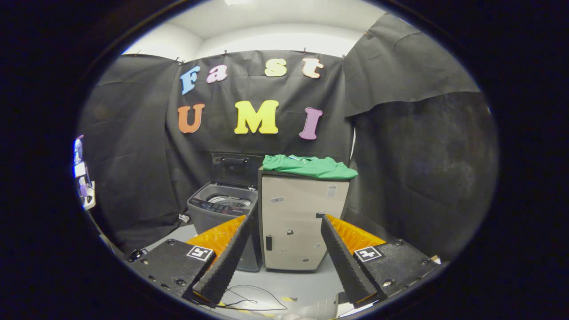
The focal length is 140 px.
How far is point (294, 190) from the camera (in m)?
0.543
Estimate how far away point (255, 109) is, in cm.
106.6
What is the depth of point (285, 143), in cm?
114.3
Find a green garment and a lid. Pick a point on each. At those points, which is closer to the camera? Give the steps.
Green garment: at (313, 167), depth ≈ 56.6 cm
Lid: at (236, 167), depth ≈ 83.4 cm
Depths: 56.6 < 83.4
Closer: green garment
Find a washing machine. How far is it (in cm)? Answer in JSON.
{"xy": [224, 200], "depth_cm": 81.7}
